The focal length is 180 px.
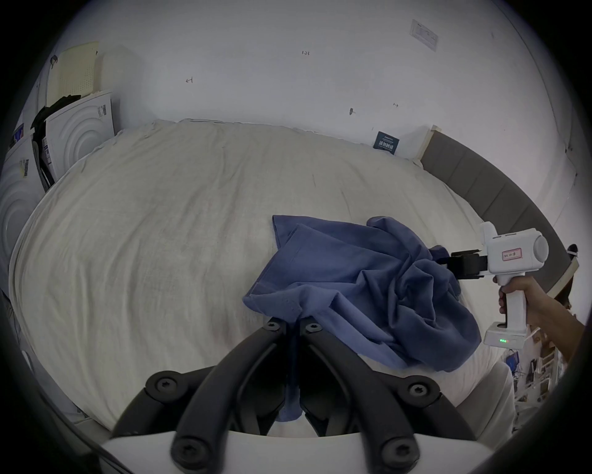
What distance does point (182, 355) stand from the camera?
0.399ft

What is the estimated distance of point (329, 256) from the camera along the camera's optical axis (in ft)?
0.755

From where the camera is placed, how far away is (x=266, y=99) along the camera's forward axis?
778 mm

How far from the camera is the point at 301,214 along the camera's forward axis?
29.9 centimetres

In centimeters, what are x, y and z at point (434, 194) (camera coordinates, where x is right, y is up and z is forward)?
(57.1, 17.8, 56.5)

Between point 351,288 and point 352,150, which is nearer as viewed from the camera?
point 351,288

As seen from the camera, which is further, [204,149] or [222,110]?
[222,110]

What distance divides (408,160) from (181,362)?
1421 mm

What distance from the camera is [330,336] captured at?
0.079 m

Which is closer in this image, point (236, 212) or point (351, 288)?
point (351, 288)

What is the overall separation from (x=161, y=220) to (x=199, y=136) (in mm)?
469

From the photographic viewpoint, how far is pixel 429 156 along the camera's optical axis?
0.854 m

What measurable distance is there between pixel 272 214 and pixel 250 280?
123mm

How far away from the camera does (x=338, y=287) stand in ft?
0.638

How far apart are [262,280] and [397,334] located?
167mm

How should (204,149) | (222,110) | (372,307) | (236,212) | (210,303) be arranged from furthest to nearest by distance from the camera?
1. (222,110)
2. (204,149)
3. (236,212)
4. (372,307)
5. (210,303)

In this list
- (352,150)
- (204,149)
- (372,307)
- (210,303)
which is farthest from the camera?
(352,150)

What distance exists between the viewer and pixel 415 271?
0.189m

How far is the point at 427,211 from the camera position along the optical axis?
1.449 feet

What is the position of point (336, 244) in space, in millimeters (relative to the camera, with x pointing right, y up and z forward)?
(57, -10, 245)

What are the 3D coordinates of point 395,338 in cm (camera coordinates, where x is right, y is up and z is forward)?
(11.3, -11.5, 15.8)

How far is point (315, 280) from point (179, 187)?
0.985ft

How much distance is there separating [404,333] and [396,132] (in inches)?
48.86
